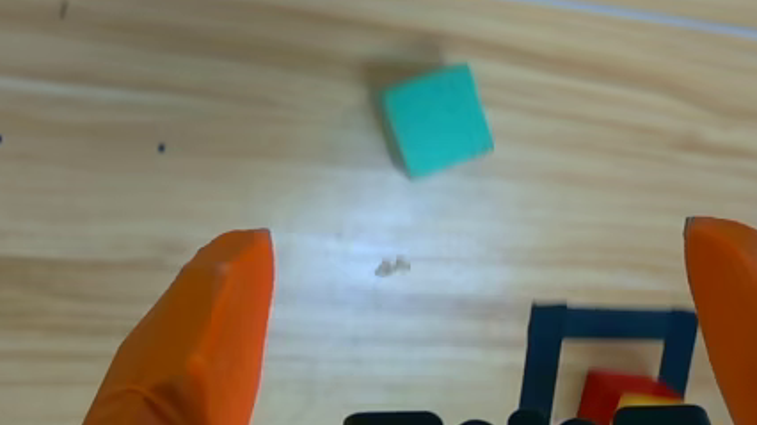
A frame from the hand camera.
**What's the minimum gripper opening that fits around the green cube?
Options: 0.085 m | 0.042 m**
0.042 m

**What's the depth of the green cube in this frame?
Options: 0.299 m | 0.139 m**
0.299 m

